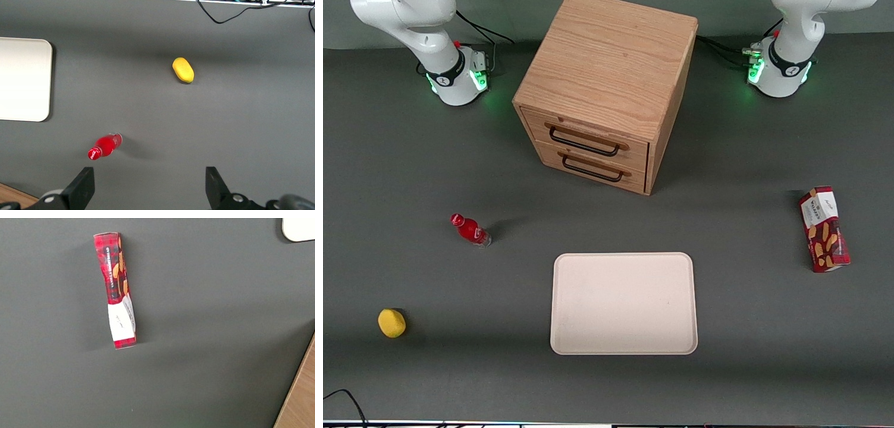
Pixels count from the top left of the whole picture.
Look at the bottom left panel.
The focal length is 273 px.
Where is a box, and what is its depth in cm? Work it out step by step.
Position in the image: (117, 290)
Edges: (106, 233), (126, 347)
Size in the image = √((126 - 106)² + (347 - 233)²) = 116 px
Real size ≈ 20.4 cm
Depth = focal length × real size / size in the image = 273 × 20.4 / 116 = 48.0 cm
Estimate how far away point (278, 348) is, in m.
0.643
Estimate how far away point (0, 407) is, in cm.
67.0
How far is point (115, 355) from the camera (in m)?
0.636
